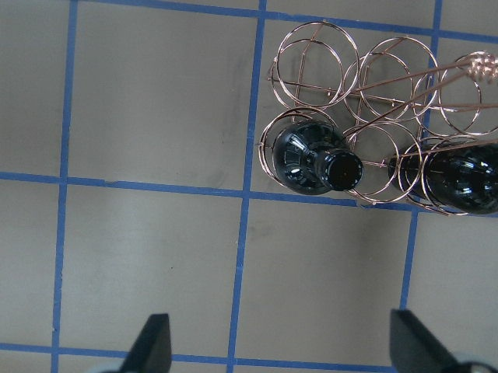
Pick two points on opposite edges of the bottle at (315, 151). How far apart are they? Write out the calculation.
Real span ~ 6.9 cm
Endpoints: (311, 119), (322, 192)
Span in pixels = sqrt((322 - 311)**2 + (192 - 119)**2) = 74 px
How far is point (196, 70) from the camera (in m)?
0.468
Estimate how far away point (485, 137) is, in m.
0.494
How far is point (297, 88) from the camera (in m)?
0.475
